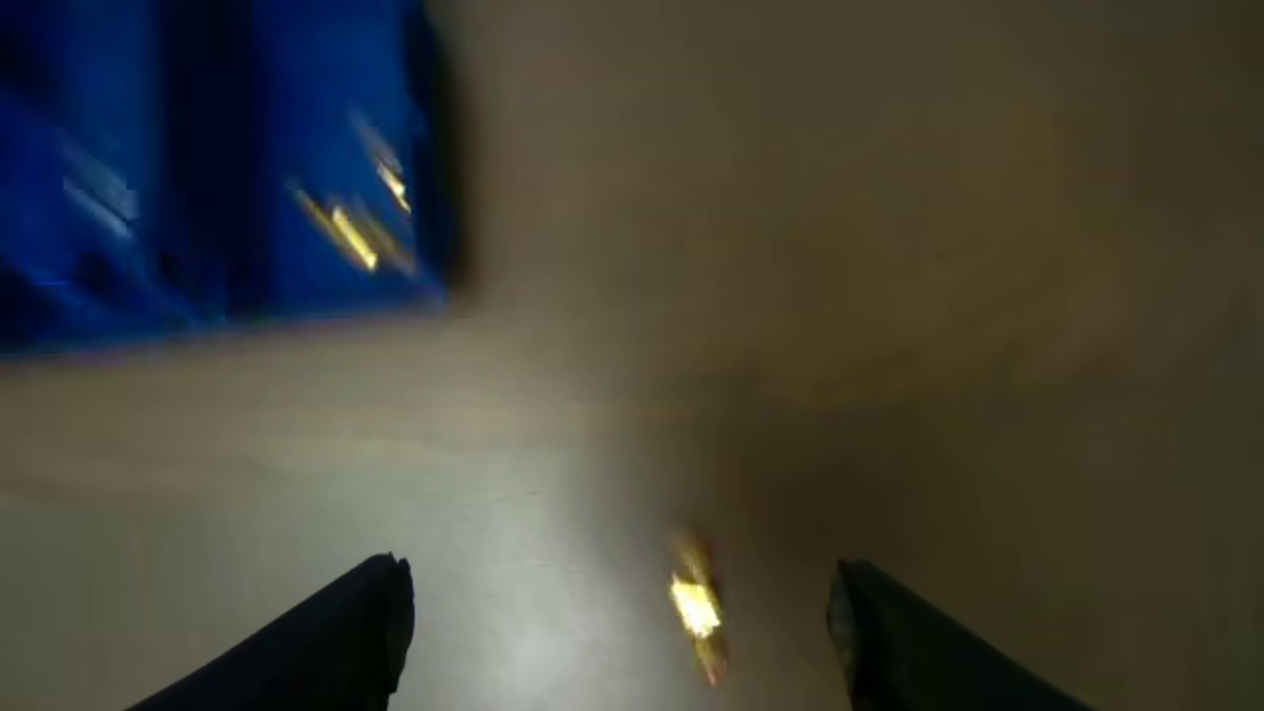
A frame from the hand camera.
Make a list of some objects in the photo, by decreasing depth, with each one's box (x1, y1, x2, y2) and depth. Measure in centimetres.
- small shiny gold object: [670, 535, 727, 685], 28.9 cm
- blue plastic bag: [0, 0, 452, 350], 25.9 cm

